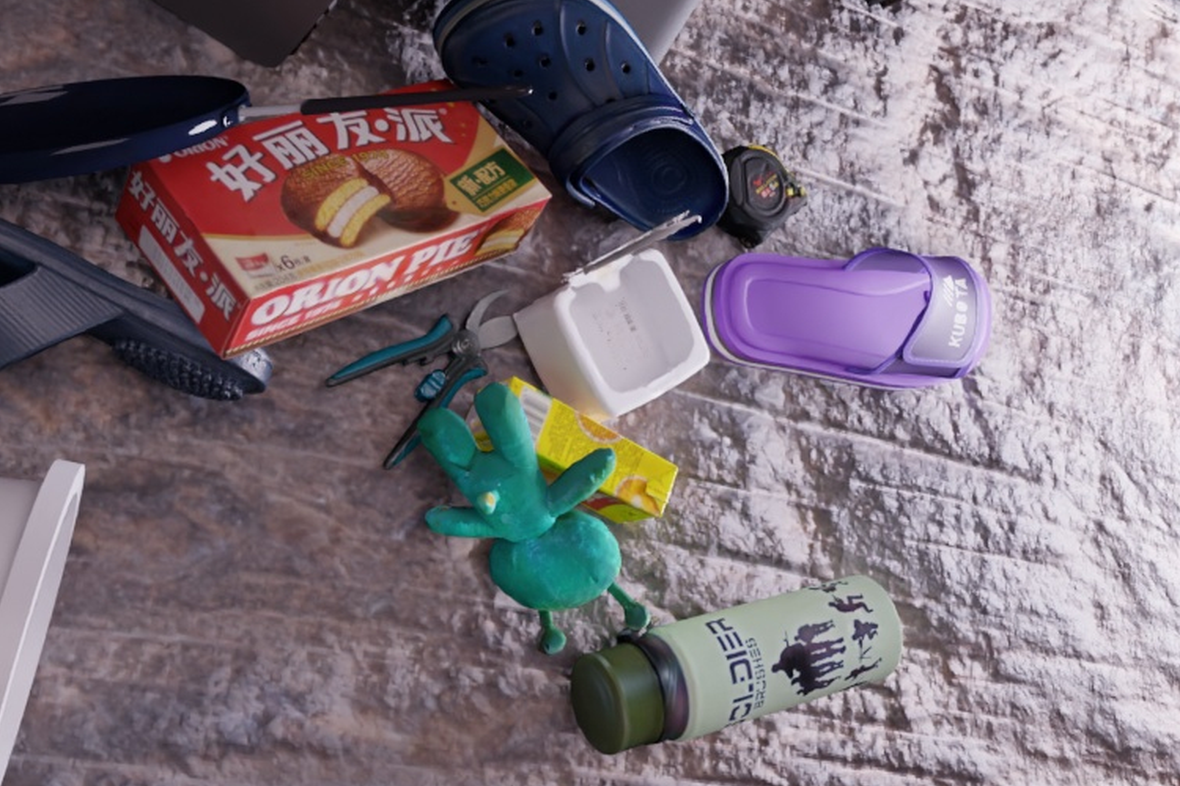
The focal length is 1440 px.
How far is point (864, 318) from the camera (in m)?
1.047
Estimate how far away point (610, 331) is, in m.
0.899
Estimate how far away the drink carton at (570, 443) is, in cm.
95.3
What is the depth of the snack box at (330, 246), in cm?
86.1
